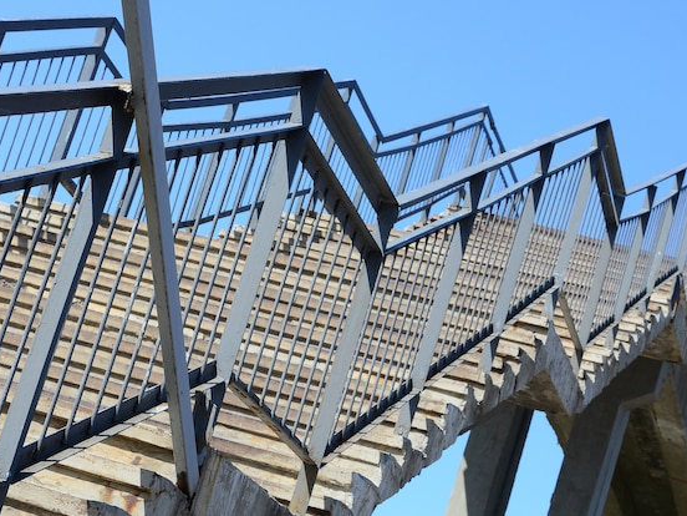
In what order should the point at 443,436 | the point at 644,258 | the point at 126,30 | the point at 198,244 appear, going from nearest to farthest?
the point at 126,30
the point at 443,436
the point at 198,244
the point at 644,258

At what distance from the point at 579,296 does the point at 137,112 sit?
641cm

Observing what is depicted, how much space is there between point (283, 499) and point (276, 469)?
0.27 metres

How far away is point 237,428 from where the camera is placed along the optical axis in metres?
6.35

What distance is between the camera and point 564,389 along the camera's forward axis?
372 inches

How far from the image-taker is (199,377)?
4636 mm

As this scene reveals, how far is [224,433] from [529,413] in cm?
1043

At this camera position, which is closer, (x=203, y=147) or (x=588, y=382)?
(x=203, y=147)

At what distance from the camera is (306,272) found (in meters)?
9.19

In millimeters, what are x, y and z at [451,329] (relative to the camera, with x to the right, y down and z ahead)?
(559, 372, 7356)

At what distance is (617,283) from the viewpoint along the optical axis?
10.5 metres

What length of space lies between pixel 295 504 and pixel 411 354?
1.36 m

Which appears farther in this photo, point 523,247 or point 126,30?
point 523,247

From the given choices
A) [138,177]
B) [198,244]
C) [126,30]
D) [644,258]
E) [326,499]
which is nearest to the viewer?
[126,30]

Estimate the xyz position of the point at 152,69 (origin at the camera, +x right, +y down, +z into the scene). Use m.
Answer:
(-0.48, -0.47, 3.54)

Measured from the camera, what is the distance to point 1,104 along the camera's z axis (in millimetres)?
3197

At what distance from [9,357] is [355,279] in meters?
1.52

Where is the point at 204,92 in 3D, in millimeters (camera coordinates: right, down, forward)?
(-406, -482, 4140)

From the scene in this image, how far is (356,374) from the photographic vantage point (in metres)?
7.43

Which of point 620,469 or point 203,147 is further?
point 620,469

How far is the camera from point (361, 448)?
6.58 meters

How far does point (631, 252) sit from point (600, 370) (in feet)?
3.32

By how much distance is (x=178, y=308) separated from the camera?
4109mm
